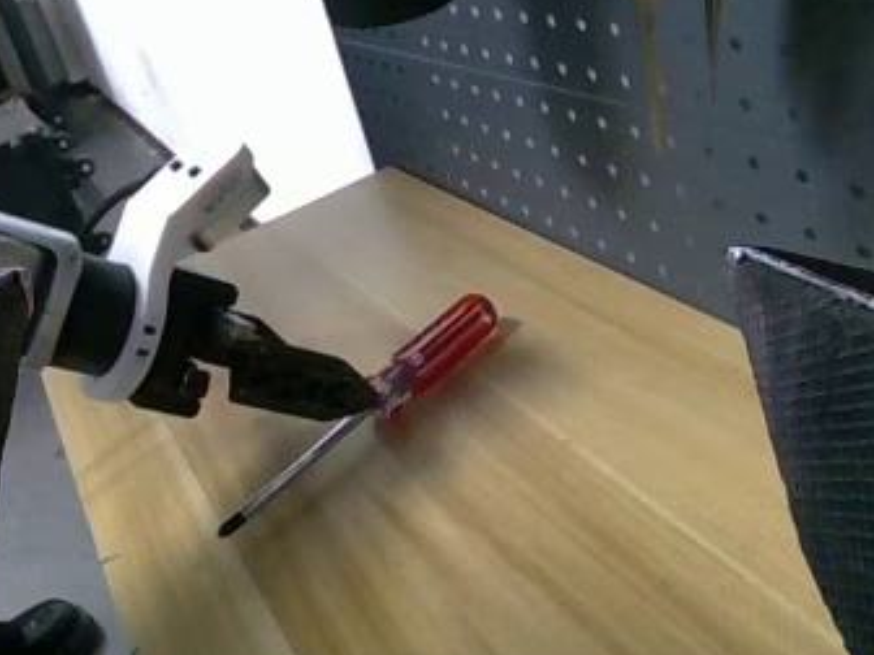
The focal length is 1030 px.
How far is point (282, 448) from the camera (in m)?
0.493
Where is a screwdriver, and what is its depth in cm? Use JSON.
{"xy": [443, 346], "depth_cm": 49.6}
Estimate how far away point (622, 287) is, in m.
0.526
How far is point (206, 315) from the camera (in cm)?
44.1
